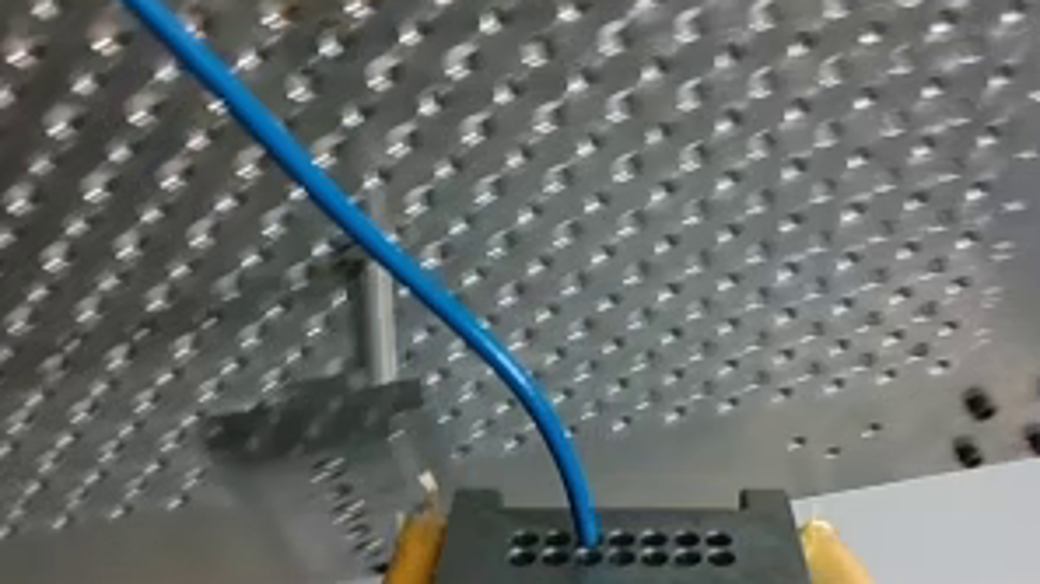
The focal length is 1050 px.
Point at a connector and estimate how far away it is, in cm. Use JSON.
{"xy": [621, 571], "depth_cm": 11.4}
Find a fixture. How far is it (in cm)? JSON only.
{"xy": [313, 424], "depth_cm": 35.7}
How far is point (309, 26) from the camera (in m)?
0.258
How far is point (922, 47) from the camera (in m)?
0.293
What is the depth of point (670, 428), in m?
0.391
